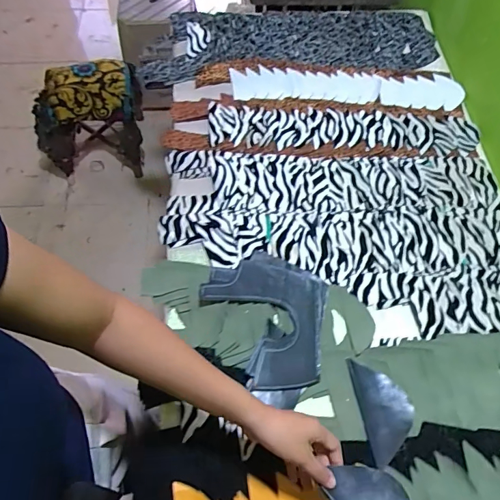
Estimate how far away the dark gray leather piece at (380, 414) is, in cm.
56.2
